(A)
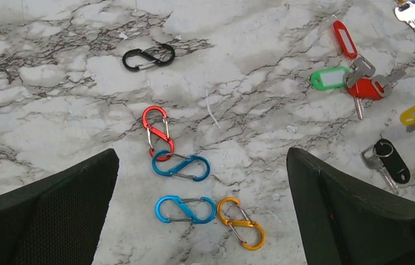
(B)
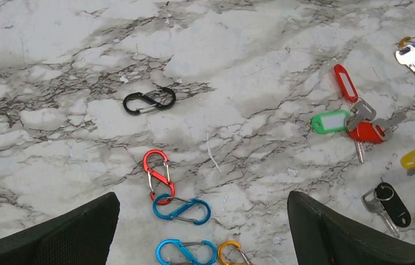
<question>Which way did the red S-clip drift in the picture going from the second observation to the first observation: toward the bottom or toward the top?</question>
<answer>Toward the top.</answer>
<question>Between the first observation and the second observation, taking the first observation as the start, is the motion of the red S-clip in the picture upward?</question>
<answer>No.</answer>
